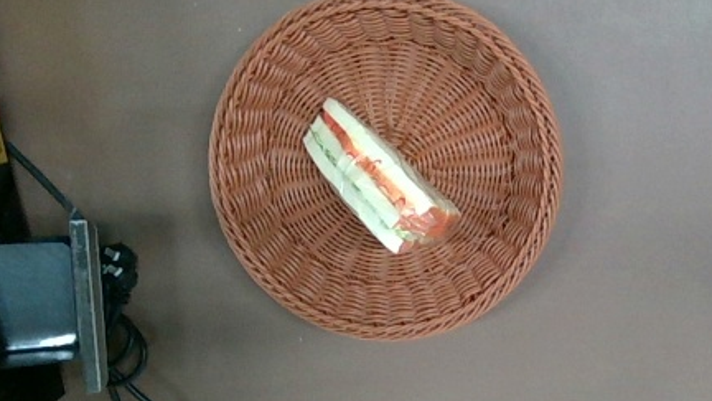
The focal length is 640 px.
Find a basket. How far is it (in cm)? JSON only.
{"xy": [432, 76], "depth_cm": 54.7}
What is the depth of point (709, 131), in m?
0.579
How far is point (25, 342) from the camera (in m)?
0.545
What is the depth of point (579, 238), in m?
0.602
